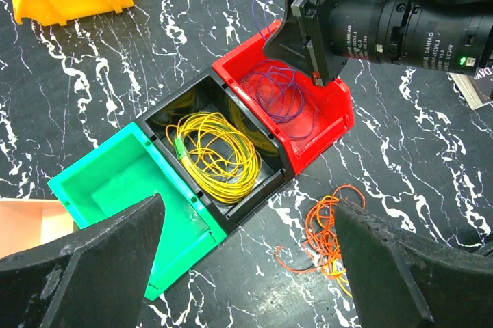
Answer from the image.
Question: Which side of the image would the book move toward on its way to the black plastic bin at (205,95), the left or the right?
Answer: left

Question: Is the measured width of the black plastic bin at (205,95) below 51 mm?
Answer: no

